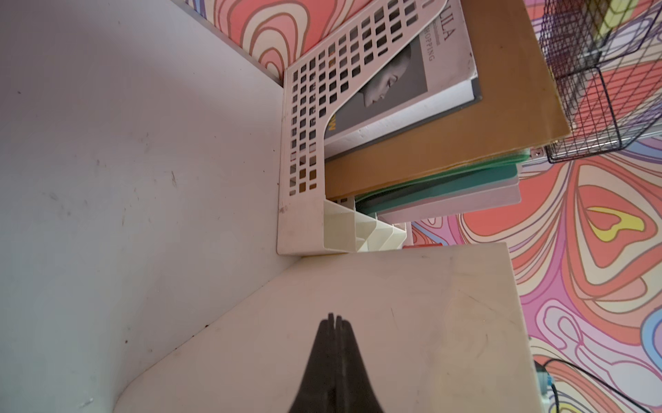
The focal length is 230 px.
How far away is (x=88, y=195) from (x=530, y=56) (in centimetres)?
43.9

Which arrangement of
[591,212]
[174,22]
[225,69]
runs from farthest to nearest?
[591,212]
[225,69]
[174,22]

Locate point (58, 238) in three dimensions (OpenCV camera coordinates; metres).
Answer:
(-0.209, 0.025, 0.176)

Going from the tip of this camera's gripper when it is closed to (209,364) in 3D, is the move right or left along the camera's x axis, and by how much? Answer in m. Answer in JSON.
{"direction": "left", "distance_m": 0.092}

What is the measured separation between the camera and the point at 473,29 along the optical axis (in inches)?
11.18

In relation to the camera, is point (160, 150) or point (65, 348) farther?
point (160, 150)

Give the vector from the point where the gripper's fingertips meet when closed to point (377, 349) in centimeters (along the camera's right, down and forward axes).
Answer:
(2.7, 3.0, 4.1)

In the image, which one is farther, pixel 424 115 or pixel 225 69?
pixel 225 69

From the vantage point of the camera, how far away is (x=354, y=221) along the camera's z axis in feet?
1.240

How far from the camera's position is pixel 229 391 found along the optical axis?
0.457 ft

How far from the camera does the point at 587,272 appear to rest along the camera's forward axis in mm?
607

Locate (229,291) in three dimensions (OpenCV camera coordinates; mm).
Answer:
(-122, 98, 276)

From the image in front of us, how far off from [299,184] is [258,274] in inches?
5.16

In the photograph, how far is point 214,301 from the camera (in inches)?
10.24

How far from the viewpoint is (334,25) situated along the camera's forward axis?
0.367 meters

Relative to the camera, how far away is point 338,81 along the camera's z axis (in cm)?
34.1

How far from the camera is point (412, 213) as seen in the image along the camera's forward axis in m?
0.429

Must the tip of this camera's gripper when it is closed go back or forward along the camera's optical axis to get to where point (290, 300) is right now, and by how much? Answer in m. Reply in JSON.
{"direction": "forward", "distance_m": 0.143}

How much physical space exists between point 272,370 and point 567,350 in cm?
84.4

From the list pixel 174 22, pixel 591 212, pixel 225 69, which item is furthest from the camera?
pixel 591 212

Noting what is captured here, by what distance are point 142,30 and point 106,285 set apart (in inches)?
9.59

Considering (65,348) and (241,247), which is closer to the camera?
(65,348)

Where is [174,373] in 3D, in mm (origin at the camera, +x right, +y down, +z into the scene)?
(-122, 124, 180)

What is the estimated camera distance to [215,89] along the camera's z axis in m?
0.304

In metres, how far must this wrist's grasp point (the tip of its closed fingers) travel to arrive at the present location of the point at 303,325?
0.101

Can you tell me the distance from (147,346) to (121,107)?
21.0cm

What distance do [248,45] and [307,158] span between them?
20.5cm
